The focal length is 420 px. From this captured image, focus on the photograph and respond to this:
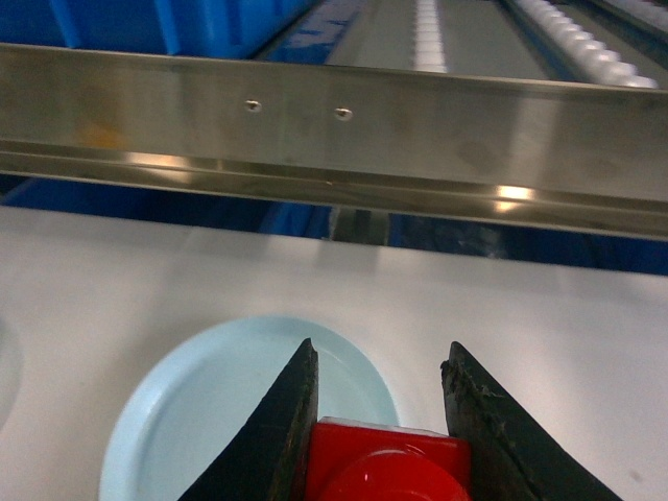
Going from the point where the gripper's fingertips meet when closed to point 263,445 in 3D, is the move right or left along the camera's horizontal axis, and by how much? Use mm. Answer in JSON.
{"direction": "left", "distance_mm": 21}

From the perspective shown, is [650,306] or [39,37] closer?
[39,37]

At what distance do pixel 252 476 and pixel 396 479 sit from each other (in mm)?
23

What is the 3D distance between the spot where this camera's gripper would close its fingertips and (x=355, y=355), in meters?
0.203

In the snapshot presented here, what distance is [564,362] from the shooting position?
317 millimetres

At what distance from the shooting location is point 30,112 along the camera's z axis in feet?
0.939

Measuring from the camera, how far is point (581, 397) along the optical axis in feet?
0.985

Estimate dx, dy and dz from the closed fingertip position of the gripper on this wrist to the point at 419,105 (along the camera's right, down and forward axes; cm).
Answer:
(3.6, -11.2, 14.3)

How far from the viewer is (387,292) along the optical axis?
354mm

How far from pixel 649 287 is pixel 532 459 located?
38.2cm

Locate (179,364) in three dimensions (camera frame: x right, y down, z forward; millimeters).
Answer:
(-117, 77, 297)

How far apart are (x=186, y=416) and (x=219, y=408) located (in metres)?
0.023

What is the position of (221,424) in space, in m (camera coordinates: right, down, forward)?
(-0.081, 0.113, 0.281)

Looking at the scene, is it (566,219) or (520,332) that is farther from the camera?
(520,332)

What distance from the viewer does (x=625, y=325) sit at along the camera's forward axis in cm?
33.8

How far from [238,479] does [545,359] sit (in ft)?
1.028

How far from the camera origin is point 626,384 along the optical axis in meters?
0.307

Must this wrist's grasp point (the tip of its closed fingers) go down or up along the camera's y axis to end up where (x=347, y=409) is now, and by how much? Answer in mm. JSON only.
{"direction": "down", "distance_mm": 82}

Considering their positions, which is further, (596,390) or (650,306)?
(650,306)

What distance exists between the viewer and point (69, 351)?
0.320 metres

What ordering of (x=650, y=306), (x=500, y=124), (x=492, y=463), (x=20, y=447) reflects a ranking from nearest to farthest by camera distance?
(x=492, y=463)
(x=500, y=124)
(x=20, y=447)
(x=650, y=306)

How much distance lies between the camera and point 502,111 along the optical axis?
0.240m

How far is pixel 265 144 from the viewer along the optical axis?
27.7 centimetres

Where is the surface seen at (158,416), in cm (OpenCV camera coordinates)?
(-12.5, 10.9, 28.2)

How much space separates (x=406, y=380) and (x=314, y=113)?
196mm

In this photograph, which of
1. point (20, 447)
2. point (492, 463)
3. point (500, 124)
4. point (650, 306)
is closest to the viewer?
point (492, 463)

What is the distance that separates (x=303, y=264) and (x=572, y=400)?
0.772ft
